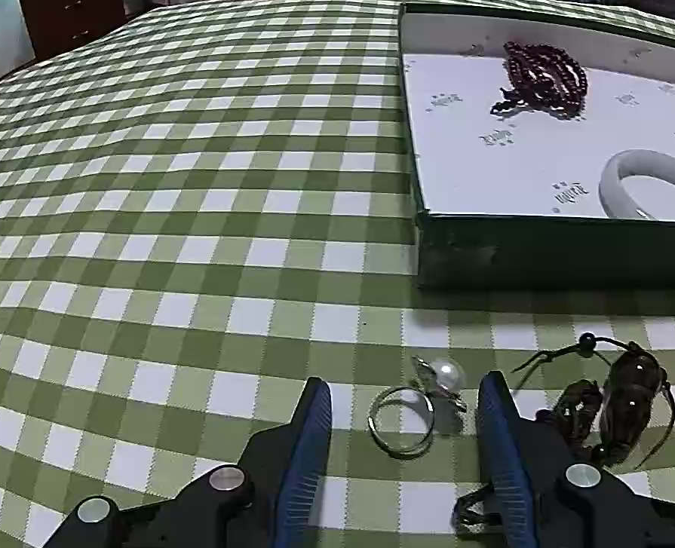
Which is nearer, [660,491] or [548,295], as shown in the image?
[660,491]

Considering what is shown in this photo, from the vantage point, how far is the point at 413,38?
0.887 ft

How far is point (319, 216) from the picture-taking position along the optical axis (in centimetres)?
18.0

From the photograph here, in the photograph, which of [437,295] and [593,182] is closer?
[437,295]

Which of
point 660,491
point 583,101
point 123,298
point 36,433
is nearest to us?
point 660,491

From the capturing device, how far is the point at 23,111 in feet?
0.98

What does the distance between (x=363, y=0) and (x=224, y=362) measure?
361 millimetres

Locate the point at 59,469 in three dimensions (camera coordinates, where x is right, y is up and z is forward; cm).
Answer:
(-9.0, -6.0, 11.8)

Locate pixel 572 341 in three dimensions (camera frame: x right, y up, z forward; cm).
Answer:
(7.5, -2.2, 13.4)

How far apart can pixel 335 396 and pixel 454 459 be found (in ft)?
0.12

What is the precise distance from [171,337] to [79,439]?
4.7 centimetres

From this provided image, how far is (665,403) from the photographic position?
114 mm

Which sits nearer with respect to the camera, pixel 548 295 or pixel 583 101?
pixel 548 295

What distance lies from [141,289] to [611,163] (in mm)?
203

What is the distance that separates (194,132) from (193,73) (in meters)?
0.09

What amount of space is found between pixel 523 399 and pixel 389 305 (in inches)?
2.07

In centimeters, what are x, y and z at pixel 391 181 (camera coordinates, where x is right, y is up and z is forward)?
(2.2, 3.9, 19.1)

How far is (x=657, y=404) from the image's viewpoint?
4.53 inches

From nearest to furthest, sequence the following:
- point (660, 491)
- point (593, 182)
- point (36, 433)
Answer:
point (660, 491) < point (36, 433) < point (593, 182)

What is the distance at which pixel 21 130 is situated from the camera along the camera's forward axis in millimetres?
273

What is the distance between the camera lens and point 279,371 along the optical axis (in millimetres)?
137

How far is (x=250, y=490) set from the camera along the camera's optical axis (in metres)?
0.08

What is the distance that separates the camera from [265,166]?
0.20m
